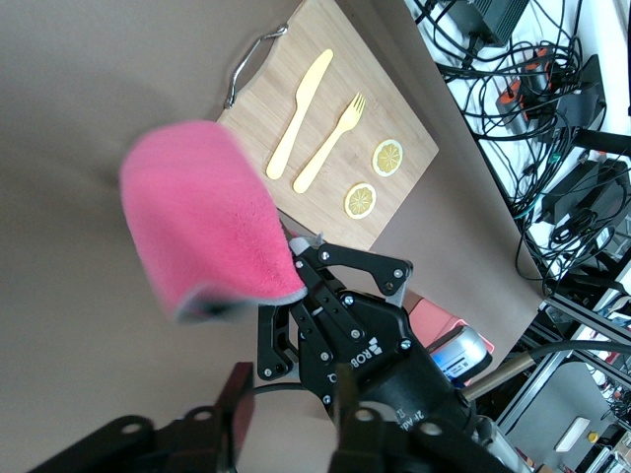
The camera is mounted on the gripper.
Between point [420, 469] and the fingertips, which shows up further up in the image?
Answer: the fingertips
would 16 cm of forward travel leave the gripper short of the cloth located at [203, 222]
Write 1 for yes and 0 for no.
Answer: 0
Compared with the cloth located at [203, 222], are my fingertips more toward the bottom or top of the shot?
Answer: bottom
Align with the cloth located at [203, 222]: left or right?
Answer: left
